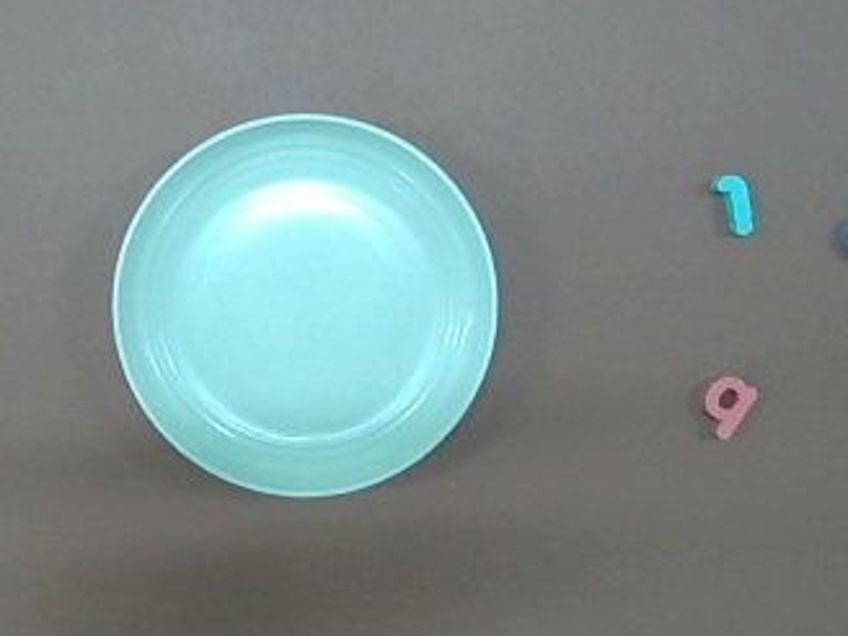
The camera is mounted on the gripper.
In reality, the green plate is 19.8 centimetres wide.
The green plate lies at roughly 53.5 centimetres from the camera.
